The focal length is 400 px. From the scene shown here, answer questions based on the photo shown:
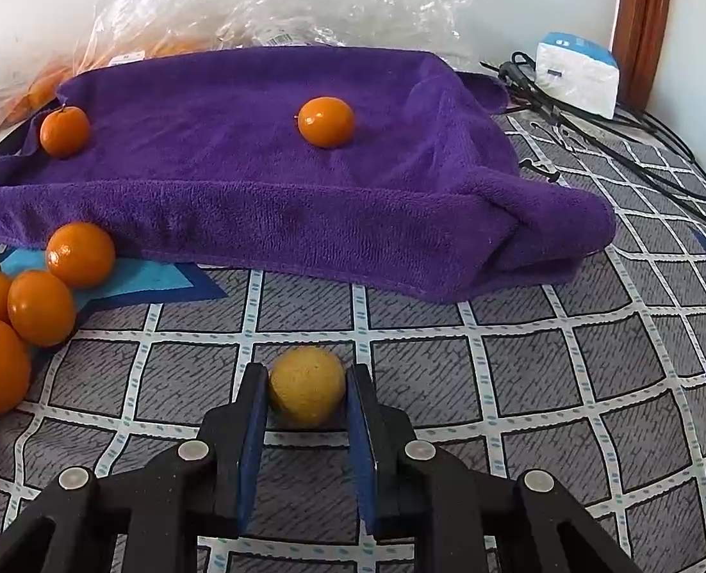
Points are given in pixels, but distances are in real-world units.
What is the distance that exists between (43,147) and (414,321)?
296mm

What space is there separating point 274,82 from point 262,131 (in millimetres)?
83

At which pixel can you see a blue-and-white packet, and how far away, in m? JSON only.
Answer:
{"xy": [576, 72], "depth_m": 0.296}

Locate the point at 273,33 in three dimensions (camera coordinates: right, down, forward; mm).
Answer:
(-67, -233, 305)

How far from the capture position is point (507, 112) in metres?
0.28

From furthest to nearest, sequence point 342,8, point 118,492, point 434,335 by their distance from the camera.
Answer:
point 342,8 > point 434,335 > point 118,492

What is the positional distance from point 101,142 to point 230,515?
0.29 m

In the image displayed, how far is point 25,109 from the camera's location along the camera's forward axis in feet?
0.99

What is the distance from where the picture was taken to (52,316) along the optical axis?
12.4 cm

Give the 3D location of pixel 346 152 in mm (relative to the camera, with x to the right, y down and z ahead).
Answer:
(-3, -77, 219)

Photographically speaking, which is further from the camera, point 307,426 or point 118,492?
point 307,426

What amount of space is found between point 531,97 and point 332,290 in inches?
11.20

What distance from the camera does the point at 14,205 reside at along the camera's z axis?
0.494ft

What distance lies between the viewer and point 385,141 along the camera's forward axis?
0.23 meters

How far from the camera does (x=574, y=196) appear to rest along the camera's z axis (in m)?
0.14

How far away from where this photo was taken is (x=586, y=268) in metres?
0.17

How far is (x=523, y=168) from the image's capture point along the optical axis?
0.725 feet

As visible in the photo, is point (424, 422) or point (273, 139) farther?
point (273, 139)
